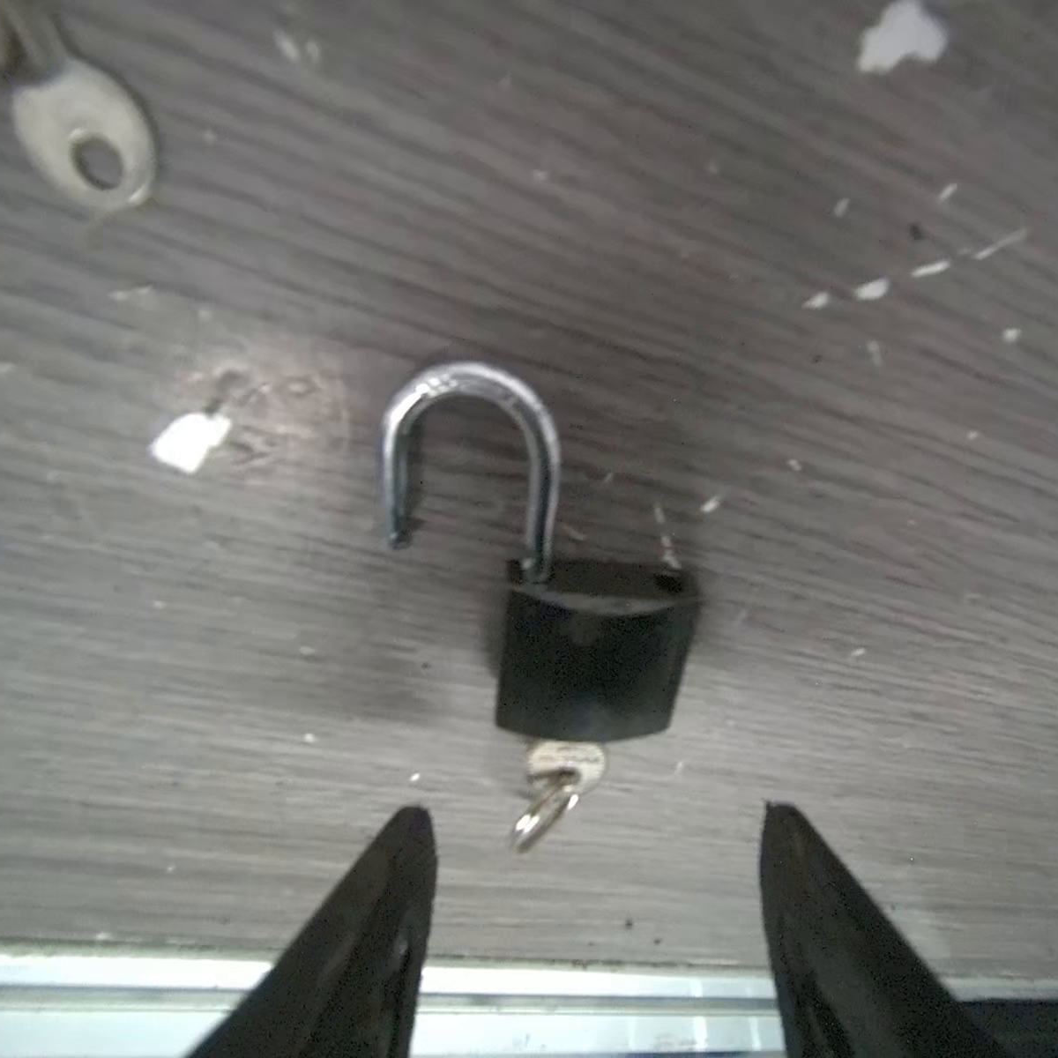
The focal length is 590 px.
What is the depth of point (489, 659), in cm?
10.8
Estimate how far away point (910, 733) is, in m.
0.136
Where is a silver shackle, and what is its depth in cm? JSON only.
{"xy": [448, 380], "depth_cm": 8.4}
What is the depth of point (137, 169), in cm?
6.8
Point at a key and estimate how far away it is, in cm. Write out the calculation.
Position in the image: (78, 115)
Opposite edges: (23, 147), (101, 69)
Size in pixels = sqrt((101 - 23)^2 + (147 - 69)^2) = 110 px
Actual size: about 1.2 cm
Depth = focal length * actual size / size in pixels = 590 * 1.2 / 110 = 6.4 cm
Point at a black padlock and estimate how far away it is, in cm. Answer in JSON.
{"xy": [600, 622], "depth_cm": 9.3}
